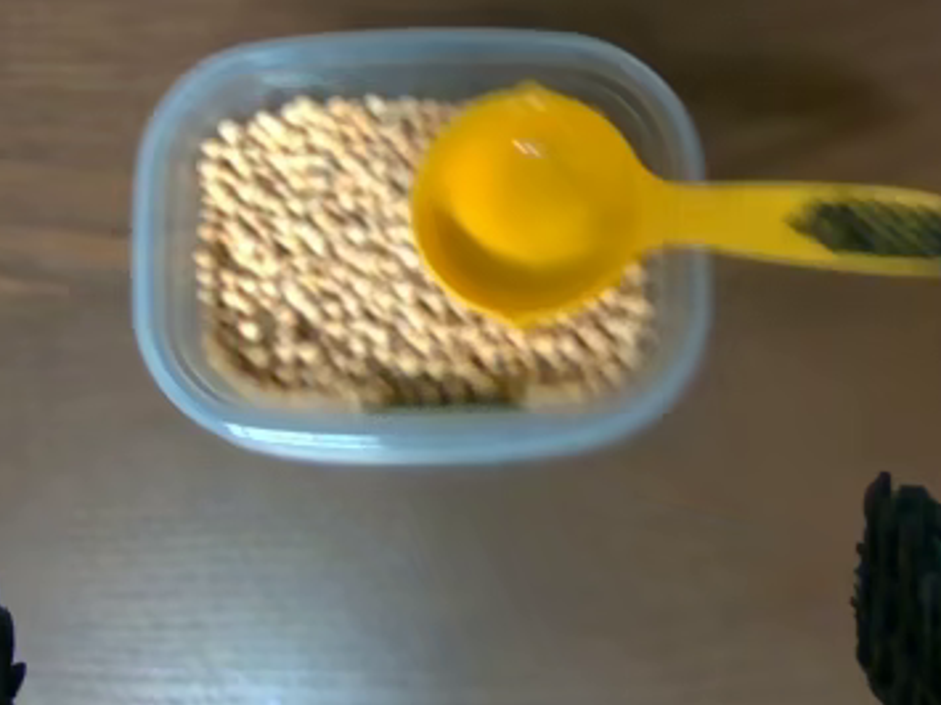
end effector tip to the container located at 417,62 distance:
18.3 cm.
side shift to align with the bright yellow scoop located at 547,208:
Right by 4.2 cm.
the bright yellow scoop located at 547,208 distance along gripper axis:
16.5 cm.
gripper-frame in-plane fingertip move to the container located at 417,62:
Right by 0.4 cm / up by 2.9 cm.
